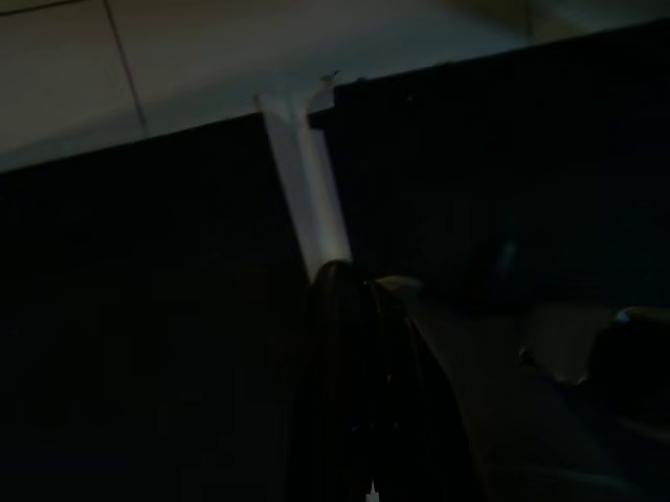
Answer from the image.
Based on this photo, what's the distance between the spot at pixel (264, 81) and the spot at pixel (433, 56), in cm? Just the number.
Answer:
26.2
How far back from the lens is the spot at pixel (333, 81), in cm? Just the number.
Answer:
63.5
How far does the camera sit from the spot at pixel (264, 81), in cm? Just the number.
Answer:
62.3
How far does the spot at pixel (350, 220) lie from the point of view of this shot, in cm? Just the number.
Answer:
67.5
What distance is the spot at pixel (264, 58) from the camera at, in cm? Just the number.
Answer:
61.8
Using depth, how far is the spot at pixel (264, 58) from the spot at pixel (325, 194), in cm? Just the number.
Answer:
21.7
